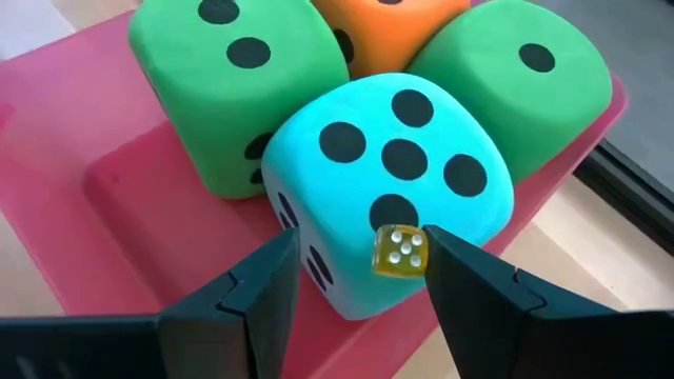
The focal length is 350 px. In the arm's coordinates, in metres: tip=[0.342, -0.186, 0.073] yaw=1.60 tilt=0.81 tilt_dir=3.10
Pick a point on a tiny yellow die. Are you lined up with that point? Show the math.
Tiny yellow die: pixel (400, 253)
Going straight down, the gripper lands at: (368, 246)
Offset right in the picture: about 0.008 m
Offset up in the picture: about -0.005 m
Picture right, in the arm's axes = (cos(yaw), sin(yaw)) = (cos(1.60), sin(1.60)) = (-0.029, 1.000)
Picture up, in the arm's axes = (-sin(yaw), cos(yaw)) = (-1.000, -0.029)
Move = offset right * picture right + offset up * picture up = 0.008 * (-0.029, 1.000) + (-0.005) * (-1.000, -0.029) = (0.005, 0.008) m
New position = tip + move = (0.342, -0.186) + (0.005, 0.008) = (0.347, -0.178) m
Distance to move = sqrt(0.005^2 + 0.008^2) = 0.009 m
Lined up (within 0.02 m)? 0.009 < 0.02, so yes
